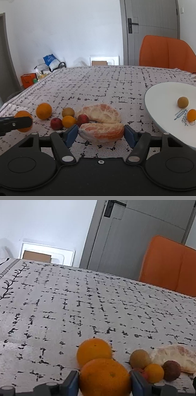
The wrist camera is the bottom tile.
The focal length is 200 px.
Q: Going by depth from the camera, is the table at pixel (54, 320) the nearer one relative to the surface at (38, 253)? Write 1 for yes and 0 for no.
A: 1
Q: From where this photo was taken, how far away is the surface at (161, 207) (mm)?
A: 1617 mm
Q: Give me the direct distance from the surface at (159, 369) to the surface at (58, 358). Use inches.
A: 4.6 in
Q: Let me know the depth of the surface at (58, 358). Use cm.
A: 21.5 cm
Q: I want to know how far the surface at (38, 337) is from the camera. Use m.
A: 0.237 m
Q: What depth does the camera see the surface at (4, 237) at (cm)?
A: 159.2 cm
